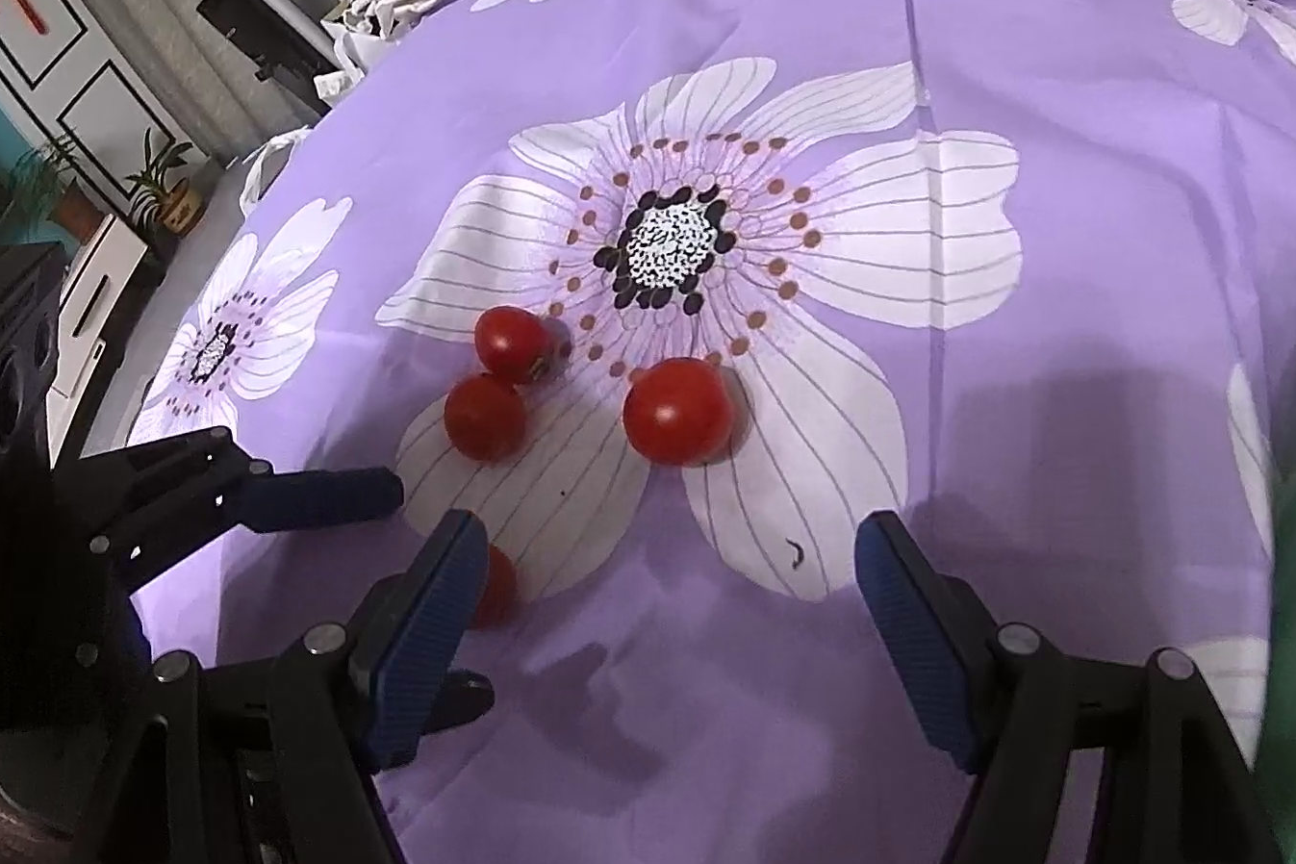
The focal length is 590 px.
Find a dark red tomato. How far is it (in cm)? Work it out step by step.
Pixel: (677, 411)
Edges: (622, 412), (733, 412)
Apparent size = 733 - 622 = 111 px
Real size: about 3.2 cm
Distance = focal length * real size / apparent size = 590 * 3.2 / 111 = 17.0 cm
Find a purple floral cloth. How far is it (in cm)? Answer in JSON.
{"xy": [1009, 233], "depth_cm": 15.9}
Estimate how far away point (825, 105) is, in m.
0.213
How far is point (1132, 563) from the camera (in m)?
0.101
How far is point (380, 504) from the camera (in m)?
0.170
